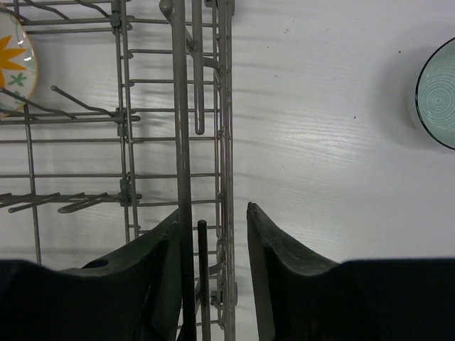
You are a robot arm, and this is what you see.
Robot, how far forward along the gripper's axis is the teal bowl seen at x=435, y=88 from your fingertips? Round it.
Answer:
7 in.
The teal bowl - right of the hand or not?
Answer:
Yes.
